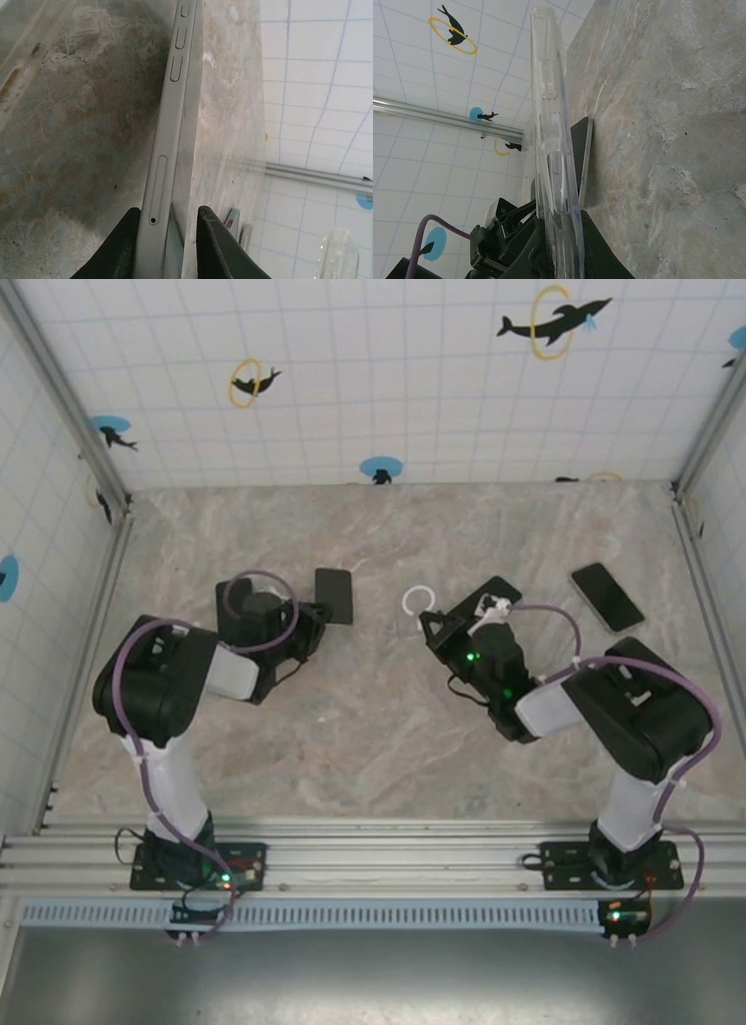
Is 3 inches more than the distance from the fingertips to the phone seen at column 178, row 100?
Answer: yes
